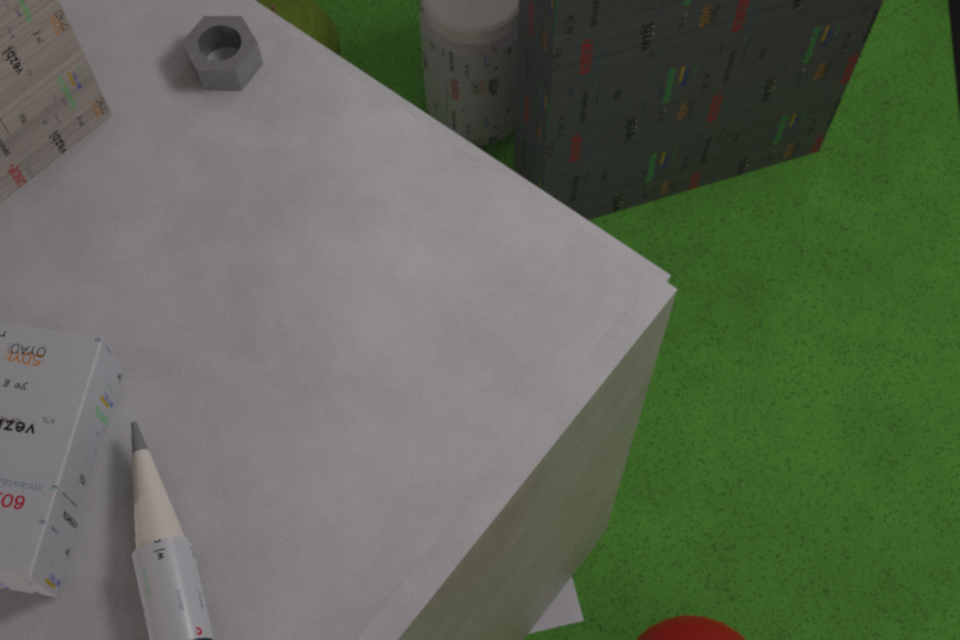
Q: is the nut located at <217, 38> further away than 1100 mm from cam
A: Nope.
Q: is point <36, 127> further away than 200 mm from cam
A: Yep.
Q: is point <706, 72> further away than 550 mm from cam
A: Yep.
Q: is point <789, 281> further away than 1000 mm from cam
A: Nope.
